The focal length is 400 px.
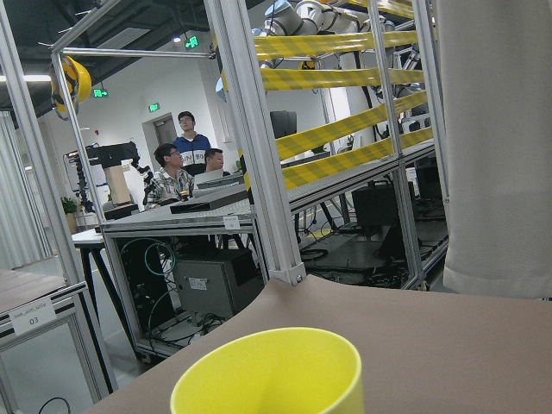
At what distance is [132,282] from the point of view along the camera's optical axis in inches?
89.63

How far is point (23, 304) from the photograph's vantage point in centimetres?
82.1

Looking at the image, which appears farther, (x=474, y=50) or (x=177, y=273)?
(x=177, y=273)

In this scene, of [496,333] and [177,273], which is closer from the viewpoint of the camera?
[496,333]

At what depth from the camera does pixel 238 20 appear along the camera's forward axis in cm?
43.3

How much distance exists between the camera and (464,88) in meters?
0.855

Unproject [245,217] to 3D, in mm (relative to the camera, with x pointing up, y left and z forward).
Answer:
(-33, 109, 1420)

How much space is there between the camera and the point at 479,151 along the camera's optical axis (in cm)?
87.0

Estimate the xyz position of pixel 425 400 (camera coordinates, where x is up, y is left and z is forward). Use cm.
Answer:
(-12.4, -9.6, 25.7)

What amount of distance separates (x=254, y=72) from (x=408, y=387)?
0.343 meters

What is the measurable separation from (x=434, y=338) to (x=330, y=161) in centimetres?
150.0

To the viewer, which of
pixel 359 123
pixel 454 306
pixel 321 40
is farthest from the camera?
pixel 359 123

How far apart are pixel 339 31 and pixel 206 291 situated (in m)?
1.583

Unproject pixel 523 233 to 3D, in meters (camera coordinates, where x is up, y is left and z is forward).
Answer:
(-0.053, -0.534, 0.863)

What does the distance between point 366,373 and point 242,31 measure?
35.9cm

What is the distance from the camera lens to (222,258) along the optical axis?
208.7cm

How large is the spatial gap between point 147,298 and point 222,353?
2.318m

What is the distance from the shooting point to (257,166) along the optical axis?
462 millimetres

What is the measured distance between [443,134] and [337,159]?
0.921 m

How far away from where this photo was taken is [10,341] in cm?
79.5

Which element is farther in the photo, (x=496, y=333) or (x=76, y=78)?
(x=76, y=78)

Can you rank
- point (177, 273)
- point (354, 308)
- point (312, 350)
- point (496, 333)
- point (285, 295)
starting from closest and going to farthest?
point (312, 350)
point (496, 333)
point (354, 308)
point (285, 295)
point (177, 273)

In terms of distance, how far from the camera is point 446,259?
97.1cm
